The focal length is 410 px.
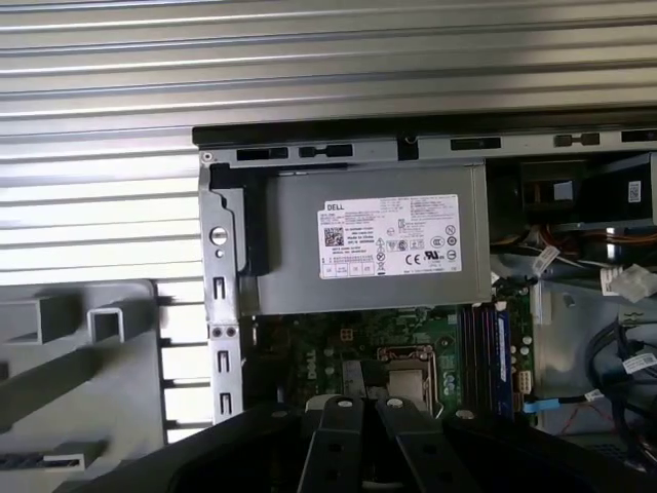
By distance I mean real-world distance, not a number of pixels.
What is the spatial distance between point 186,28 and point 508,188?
0.33 m

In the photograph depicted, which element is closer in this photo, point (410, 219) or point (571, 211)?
point (410, 219)

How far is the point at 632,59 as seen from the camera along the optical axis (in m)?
0.37

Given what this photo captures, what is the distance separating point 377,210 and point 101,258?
0.29 metres

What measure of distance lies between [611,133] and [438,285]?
0.398 feet

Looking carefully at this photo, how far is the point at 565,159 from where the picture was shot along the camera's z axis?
0.723ft

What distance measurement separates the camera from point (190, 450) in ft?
0.29

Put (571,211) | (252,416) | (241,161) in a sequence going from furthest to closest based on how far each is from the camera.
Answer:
(571,211) > (241,161) > (252,416)

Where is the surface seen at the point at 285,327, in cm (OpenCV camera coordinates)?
(-3.8, 6.6, 35.3)

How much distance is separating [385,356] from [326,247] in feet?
0.59

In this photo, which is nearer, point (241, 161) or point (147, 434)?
point (241, 161)

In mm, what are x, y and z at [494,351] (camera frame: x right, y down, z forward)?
(146, 89, 356)

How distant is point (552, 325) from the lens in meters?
0.38

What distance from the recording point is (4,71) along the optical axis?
0.38 m

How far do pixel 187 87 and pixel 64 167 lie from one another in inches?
5.45

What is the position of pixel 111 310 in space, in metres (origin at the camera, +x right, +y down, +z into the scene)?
(-0.182, 0.050, 0.337)

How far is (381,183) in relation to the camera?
0.22 metres

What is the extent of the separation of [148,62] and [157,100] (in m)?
0.04

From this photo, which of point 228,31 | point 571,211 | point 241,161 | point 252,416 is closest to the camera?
point 252,416

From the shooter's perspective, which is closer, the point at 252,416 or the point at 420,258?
the point at 252,416

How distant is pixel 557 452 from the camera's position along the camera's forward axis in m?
0.09

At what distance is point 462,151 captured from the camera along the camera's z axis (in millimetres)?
214

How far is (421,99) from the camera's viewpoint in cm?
37.1
